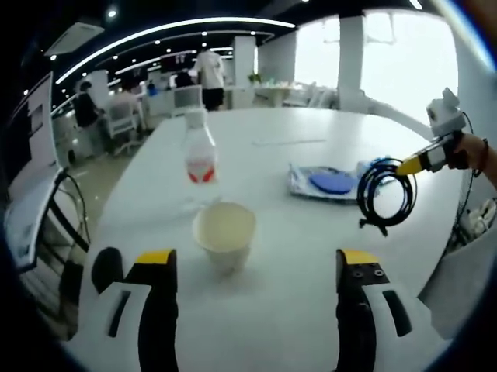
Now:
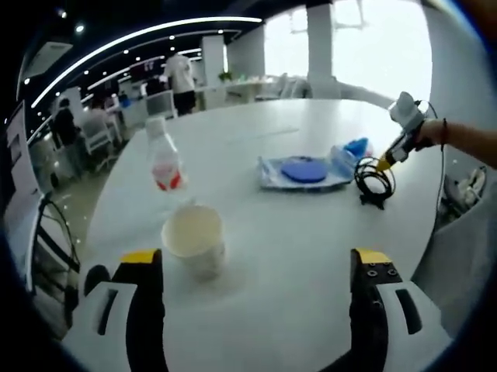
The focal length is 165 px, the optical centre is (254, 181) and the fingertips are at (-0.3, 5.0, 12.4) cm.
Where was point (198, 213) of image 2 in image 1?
[233, 209]
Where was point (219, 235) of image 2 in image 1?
[252, 234]
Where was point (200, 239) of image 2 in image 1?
[234, 236]
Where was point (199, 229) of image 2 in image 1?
[232, 225]
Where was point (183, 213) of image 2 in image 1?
[218, 207]
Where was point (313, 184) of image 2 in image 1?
[338, 195]
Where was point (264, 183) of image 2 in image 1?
[292, 189]
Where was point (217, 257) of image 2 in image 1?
[243, 255]
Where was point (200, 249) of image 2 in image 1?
[234, 245]
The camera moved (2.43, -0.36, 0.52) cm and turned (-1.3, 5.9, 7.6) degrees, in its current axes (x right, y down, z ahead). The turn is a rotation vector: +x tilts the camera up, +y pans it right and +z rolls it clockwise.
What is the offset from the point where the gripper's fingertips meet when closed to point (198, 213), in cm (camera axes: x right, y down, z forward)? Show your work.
Match in image 1: (233, 209)
Lens distortion: too large to triangulate
Depth by eye ~ 18.6 cm
Right of the camera ~ -6.7 cm
Down from the camera ~ 3.8 cm
From the fingertips = (right, down, depth) - fingertips = (-6.7, 3.8, 18.6) - (-0.3, 5.0, 12.4) = (-6.4, -1.2, 6.2) cm
Would the fingertips close on that exact spot? no
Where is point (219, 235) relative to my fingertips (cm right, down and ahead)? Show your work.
Match in image 1: (252, 234)
Lens distortion: too large to triangulate
Depth by eye ~ 16.3 cm
Right of the camera ~ -3.7 cm
Down from the camera ~ 5.7 cm
From the fingertips = (right, down, depth) - fingertips = (-3.7, 5.7, 16.3) - (-0.3, 5.0, 12.4) = (-3.4, 0.7, 3.9) cm
Would the fingertips close on that exact spot? no
